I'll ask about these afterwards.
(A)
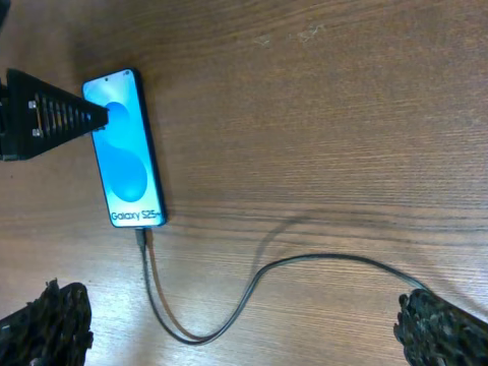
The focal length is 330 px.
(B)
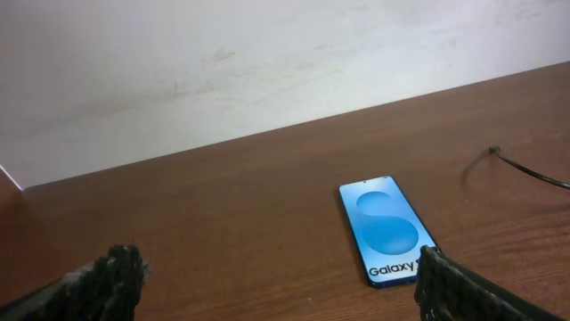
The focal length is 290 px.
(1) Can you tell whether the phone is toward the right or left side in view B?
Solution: Right
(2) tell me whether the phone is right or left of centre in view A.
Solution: Left
